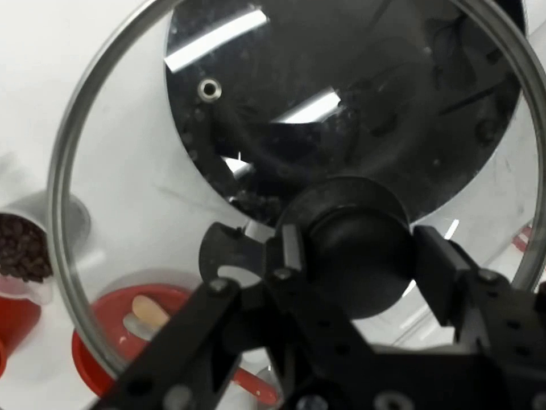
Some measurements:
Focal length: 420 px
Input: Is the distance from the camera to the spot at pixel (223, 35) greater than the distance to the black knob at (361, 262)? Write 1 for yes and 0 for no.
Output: 1
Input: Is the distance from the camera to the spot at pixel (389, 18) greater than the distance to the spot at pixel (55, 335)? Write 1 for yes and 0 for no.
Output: 0
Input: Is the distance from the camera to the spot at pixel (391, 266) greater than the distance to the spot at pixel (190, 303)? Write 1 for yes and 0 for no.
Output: 1
